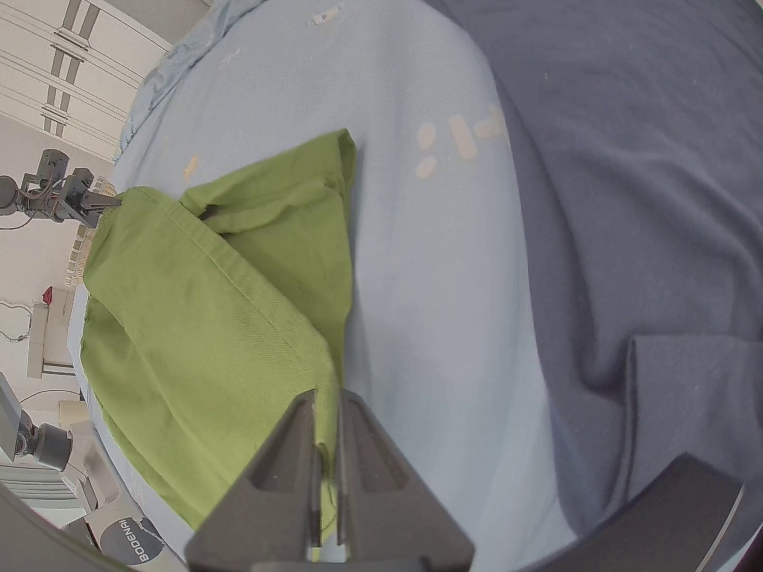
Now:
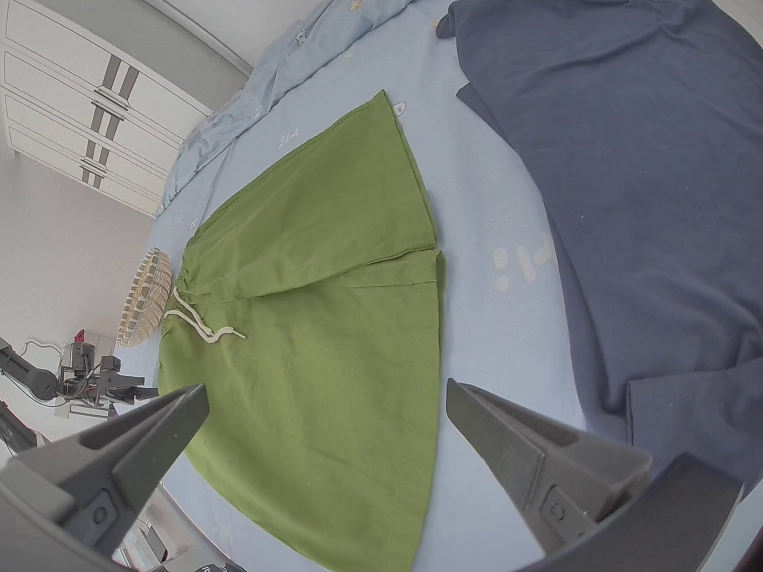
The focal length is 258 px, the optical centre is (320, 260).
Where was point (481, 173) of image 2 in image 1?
[414, 49]
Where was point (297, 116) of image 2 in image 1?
[243, 36]
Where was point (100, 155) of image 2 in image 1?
[61, 101]
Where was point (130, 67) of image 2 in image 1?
[91, 5]
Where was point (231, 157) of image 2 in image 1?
[181, 88]
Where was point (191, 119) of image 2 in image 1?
[154, 57]
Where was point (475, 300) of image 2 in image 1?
[386, 191]
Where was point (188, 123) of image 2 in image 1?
[150, 61]
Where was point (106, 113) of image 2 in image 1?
[66, 56]
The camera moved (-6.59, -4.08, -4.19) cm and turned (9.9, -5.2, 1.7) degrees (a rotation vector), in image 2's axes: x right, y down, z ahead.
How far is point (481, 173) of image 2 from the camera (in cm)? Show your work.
Same point in image 1: (414, 49)
Lens distortion: too large to triangulate
Depth by eye ≈ 18.9 cm
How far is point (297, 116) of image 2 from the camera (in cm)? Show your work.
Same point in image 1: (243, 36)
Lens distortion: too large to triangulate
Depth by eye ≈ 48.3 cm
